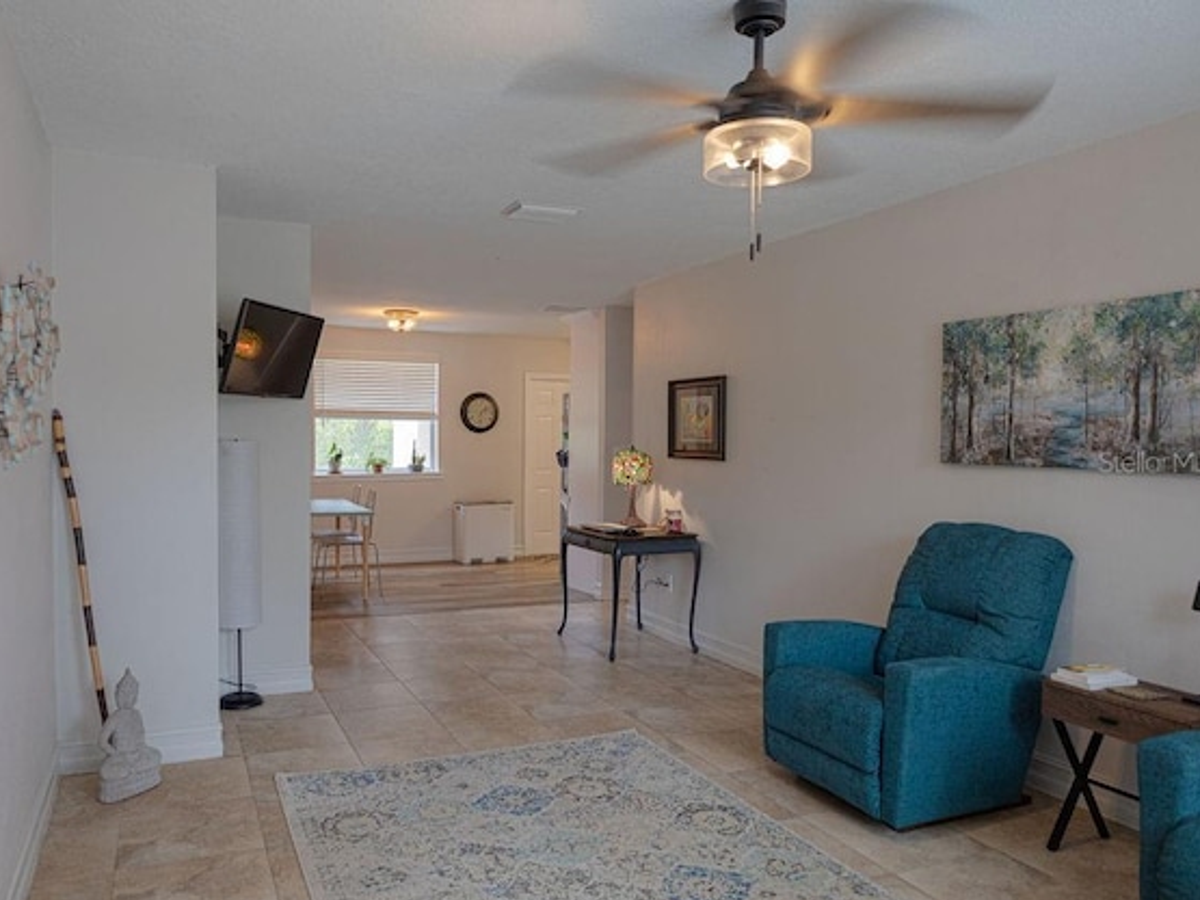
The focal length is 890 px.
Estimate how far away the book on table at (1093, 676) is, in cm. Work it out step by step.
Opposite edges: (1049, 677), (1137, 678)
Physical span ≈ 28.1 cm
Span in pixels = sqrt((1137 - 1049)^2 + (678 - 677)^2) = 88 px
Depth = focal length * physical span / span in pixels = 890 * 28.1 / 88 = 284.2 cm
